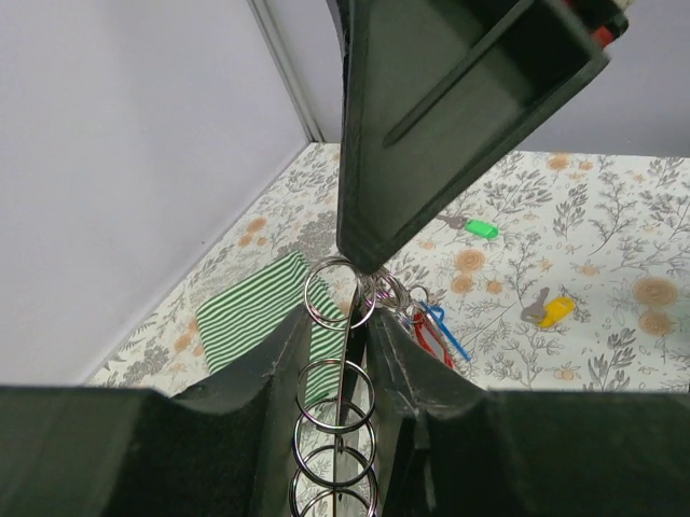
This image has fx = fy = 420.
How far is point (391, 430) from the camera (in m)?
0.076
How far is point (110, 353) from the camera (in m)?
0.668
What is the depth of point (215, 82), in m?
0.748
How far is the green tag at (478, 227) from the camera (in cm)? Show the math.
Real size ~ 4.7 cm
Endpoints: (466, 223), (497, 234)
Size in the image = sqrt((497 - 466)**2 + (234 - 223)**2) = 33 px
Depth = focal length * real size / size in the image = 420 * 4.7 / 33 = 59.8 cm
